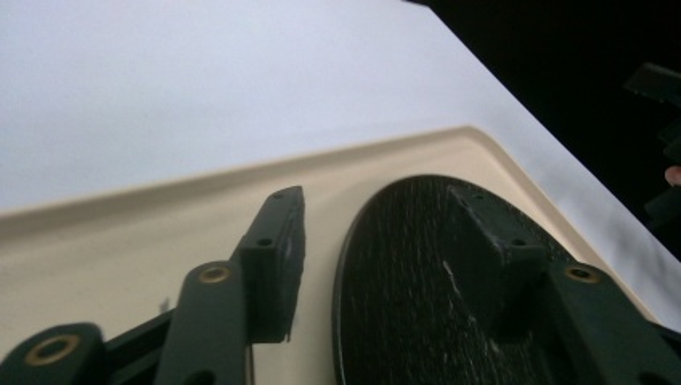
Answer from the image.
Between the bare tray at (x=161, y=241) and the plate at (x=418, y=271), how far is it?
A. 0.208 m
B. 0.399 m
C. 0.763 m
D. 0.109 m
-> D
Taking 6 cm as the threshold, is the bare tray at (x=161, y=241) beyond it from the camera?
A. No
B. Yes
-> B
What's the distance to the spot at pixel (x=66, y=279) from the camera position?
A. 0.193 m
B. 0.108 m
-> B
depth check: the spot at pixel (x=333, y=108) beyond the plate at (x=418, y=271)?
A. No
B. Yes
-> B
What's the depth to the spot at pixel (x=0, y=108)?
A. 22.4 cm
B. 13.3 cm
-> B
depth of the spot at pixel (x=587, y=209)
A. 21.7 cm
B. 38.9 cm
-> B
